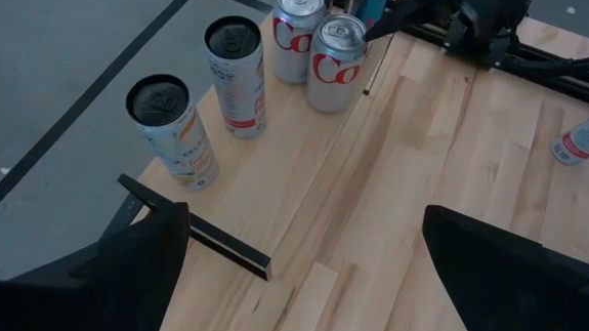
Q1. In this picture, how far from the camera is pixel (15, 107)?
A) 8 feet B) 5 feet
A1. B

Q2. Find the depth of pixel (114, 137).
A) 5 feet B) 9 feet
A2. A

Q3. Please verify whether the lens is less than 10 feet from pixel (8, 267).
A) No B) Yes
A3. B

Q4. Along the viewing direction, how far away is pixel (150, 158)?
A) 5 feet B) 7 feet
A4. A

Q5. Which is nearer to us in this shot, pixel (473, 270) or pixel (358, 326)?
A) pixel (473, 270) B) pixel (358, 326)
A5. A

